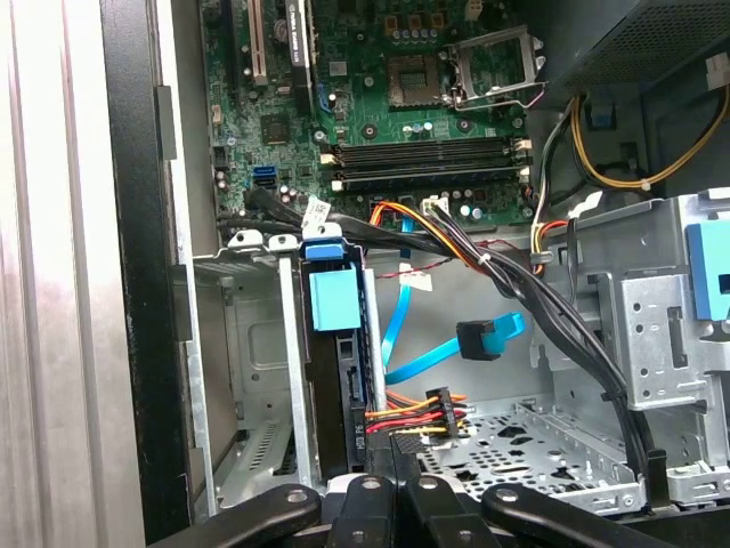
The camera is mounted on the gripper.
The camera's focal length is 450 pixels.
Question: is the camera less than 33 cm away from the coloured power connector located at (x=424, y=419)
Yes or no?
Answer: yes

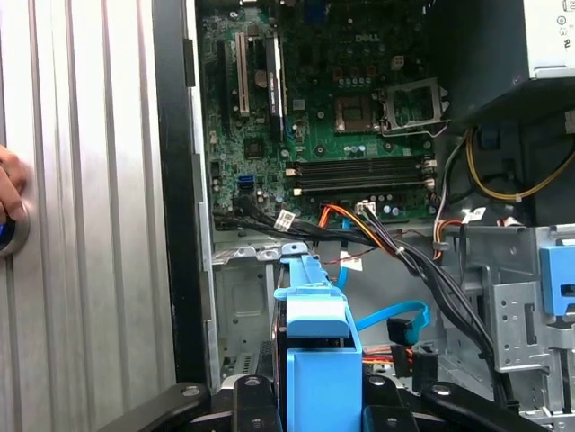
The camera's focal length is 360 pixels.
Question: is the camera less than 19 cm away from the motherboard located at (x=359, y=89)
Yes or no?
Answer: no

